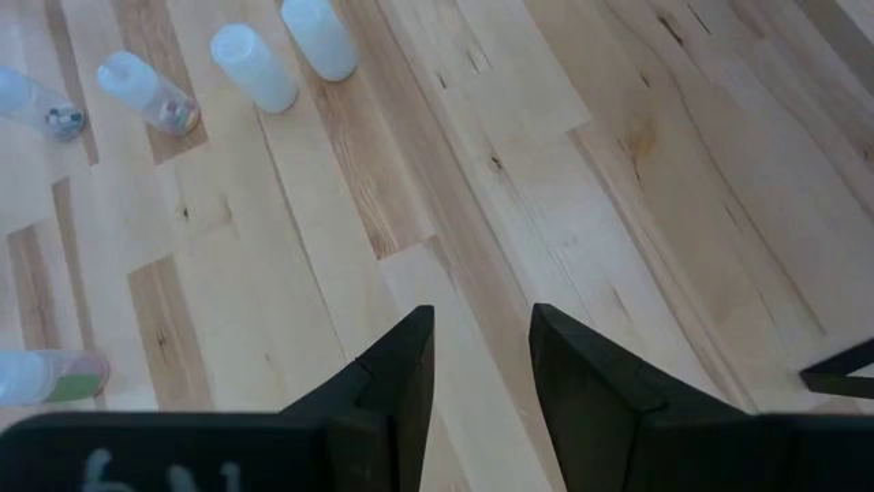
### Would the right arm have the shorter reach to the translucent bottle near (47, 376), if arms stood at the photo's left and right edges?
No.

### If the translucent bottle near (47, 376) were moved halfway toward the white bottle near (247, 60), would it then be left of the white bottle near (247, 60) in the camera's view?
Yes.

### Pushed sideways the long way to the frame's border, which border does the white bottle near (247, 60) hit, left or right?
Right.

